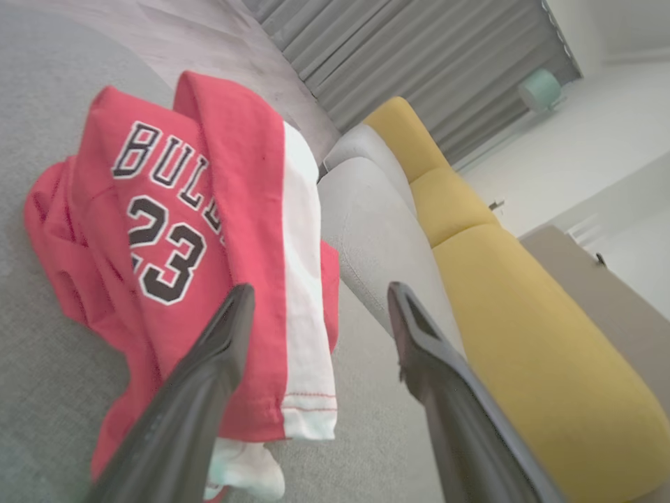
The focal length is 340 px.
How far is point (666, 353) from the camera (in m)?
0.944
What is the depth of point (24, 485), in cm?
11.4
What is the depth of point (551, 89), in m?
2.577
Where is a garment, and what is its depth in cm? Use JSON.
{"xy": [174, 215], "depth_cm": 12.9}
